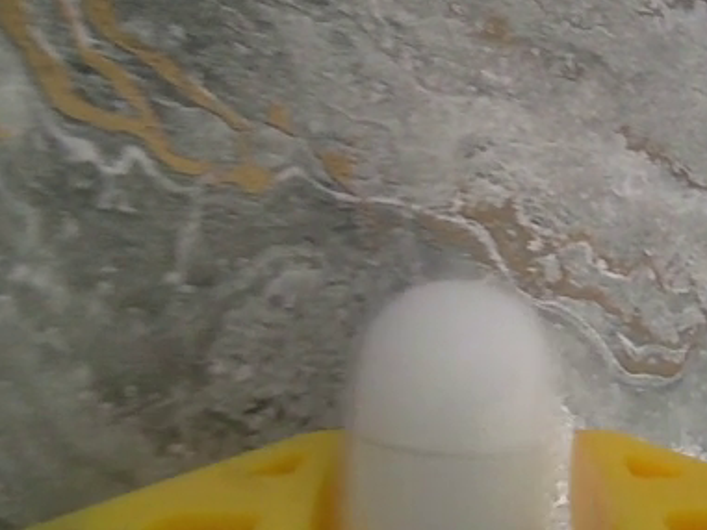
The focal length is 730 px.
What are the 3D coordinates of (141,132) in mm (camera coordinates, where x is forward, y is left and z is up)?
(100, 28, 18)

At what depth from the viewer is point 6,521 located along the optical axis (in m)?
0.092

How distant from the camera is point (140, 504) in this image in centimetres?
7.4

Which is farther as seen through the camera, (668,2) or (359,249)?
(668,2)

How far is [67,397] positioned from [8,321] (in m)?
0.012

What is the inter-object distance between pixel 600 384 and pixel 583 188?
0.044m

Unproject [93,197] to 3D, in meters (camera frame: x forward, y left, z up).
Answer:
(0.096, 0.033, 0.009)

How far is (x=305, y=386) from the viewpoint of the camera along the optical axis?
0.115m

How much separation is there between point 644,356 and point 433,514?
11.2 cm

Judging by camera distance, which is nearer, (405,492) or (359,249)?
(405,492)

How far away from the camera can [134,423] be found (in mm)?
100

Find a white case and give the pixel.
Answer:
(451,438)

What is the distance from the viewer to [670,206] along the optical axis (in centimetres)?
17.9

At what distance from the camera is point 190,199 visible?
0.341 ft

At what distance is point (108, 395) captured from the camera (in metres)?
0.098

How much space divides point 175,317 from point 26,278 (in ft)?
0.063

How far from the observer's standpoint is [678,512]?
0.066 meters

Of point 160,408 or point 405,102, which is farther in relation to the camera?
point 405,102
